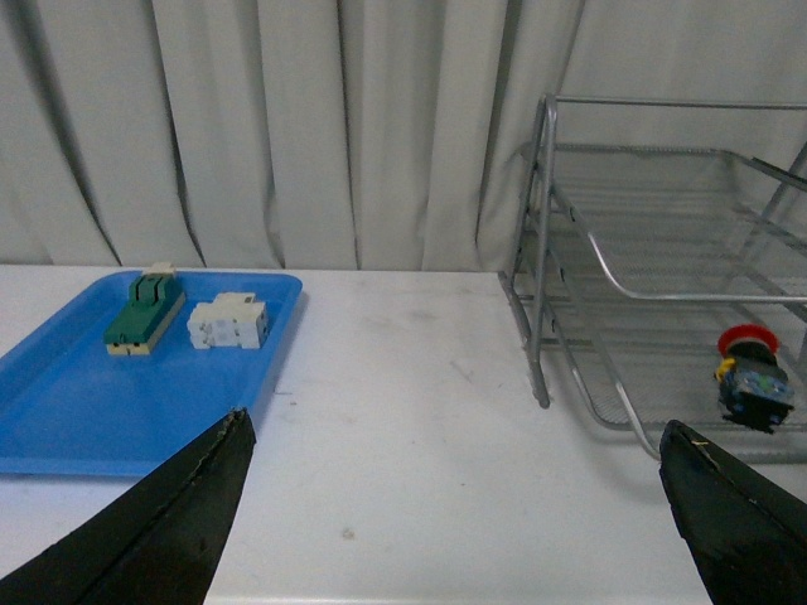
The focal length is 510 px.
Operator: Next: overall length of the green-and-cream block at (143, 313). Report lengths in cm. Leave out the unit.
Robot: 12.0
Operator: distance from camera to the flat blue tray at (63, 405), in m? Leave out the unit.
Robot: 0.496
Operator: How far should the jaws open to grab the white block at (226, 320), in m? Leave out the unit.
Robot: 0.085
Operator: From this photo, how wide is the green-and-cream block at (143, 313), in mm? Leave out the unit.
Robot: 57
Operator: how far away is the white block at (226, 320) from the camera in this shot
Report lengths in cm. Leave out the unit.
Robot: 56.1
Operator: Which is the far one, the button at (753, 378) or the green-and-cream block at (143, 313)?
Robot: green-and-cream block
